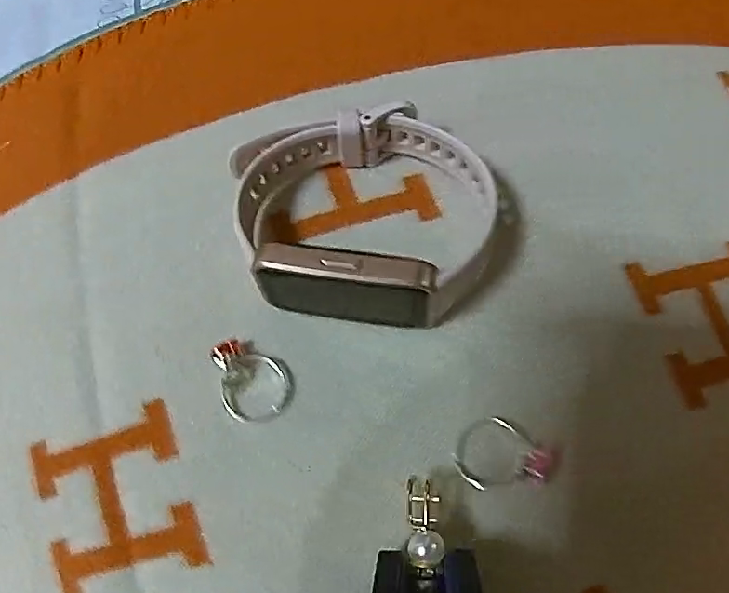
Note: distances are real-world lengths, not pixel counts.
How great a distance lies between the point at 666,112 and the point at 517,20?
0.064m

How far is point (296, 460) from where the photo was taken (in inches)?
5.25

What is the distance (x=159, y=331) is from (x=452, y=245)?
0.083 m

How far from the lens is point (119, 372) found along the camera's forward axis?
0.146 meters

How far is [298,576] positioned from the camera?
0.122 m

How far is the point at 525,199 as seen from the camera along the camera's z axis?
16.0 cm

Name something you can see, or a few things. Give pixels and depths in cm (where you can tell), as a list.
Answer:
- pink-stone ring (501,454)
- gold pearl brooch pin (424,540): 11.9 cm
- pale blanket (510,391): 13.7 cm
- pink smartwatch (366,233): 15.7 cm
- red-stone ring (252,382)

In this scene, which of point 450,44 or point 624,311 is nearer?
point 624,311

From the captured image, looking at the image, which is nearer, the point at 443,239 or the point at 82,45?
the point at 443,239

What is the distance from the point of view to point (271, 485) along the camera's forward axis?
0.431ft

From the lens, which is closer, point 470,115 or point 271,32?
point 470,115

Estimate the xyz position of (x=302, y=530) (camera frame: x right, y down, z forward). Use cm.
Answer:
(-1.5, 5.4, 12.7)

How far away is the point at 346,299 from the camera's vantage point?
134 mm

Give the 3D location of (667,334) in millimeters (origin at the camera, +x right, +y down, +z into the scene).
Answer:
(82, 7, 141)

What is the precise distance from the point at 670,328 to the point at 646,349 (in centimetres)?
1.1

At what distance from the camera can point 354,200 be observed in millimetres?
162

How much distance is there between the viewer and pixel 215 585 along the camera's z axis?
0.401ft
